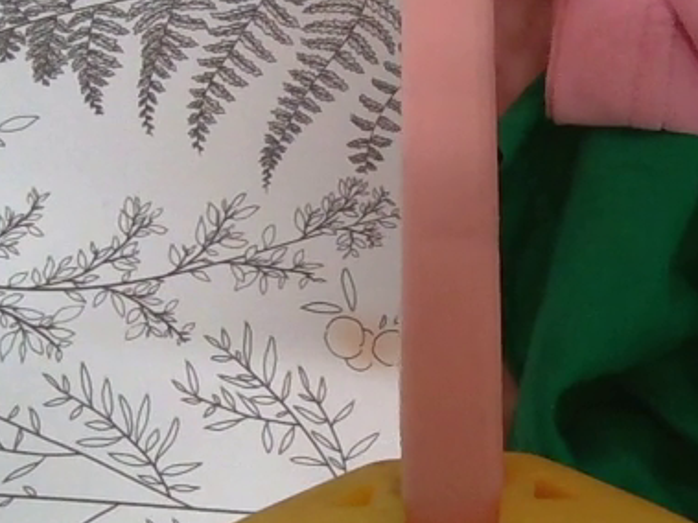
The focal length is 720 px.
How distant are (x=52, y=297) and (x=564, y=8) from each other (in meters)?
0.13

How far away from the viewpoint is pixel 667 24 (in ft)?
0.43

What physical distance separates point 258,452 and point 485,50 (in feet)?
0.36

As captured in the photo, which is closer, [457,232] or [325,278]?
[457,232]

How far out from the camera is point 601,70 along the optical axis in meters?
0.14

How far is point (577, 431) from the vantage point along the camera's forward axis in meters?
0.13

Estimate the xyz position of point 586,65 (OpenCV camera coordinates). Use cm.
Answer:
(4.8, -3.9, 13.8)

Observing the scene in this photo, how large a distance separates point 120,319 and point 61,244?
0.02 metres

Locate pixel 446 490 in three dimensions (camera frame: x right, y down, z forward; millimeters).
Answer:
(11, 25, 79)

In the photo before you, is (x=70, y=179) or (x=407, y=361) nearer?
(x=407, y=361)

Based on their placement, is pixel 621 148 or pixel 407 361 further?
pixel 621 148

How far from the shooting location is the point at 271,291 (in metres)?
0.17

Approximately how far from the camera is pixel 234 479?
16.3cm

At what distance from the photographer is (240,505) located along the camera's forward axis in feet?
0.53

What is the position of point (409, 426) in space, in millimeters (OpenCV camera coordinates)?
(7, 18, 80)

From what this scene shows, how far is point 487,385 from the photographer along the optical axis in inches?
3.16

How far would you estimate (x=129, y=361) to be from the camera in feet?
0.55

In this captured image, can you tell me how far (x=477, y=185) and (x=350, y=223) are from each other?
0.09 metres

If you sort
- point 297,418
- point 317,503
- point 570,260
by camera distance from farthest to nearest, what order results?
point 297,418 → point 570,260 → point 317,503

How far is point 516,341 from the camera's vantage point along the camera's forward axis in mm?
131

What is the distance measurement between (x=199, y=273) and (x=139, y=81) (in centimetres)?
4.8

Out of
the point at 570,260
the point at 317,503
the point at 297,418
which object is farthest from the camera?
the point at 297,418

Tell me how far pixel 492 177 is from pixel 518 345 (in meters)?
0.06
